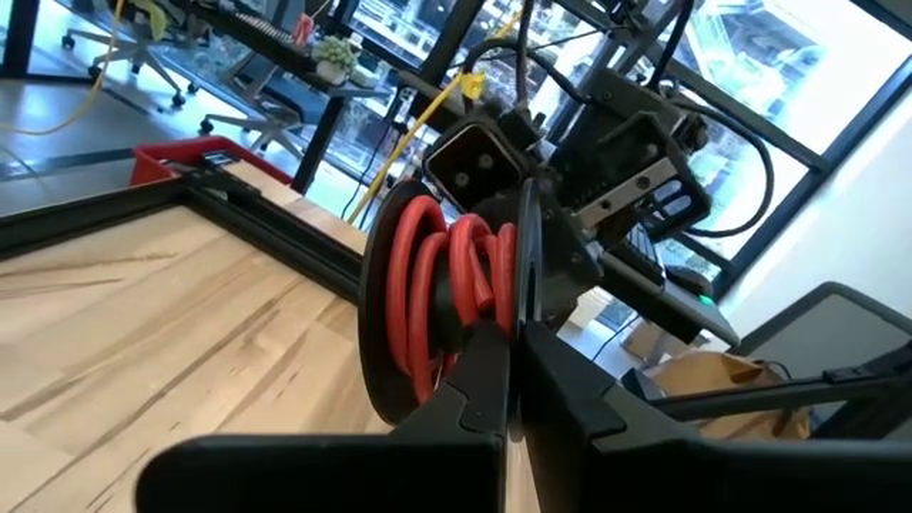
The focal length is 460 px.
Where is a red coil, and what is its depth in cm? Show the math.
Location: (470, 237)
Edges: (386, 298), (511, 303)
Size in the image = sqrt((511 - 386)^2 + (303 - 298)^2) = 125 px
Physical size ≈ 2.9 cm
Distance = focal length * physical size / size in the image = 460 * 2.9 / 125 = 10.7 cm
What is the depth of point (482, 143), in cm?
25.0
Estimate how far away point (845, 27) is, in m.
2.754
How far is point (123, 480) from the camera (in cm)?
23.7
